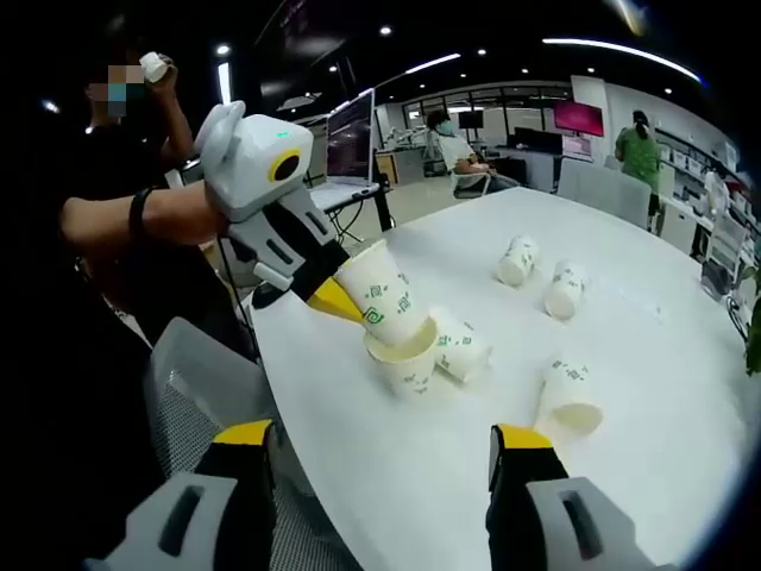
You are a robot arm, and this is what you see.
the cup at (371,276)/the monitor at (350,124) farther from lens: the monitor
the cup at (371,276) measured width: 47 mm
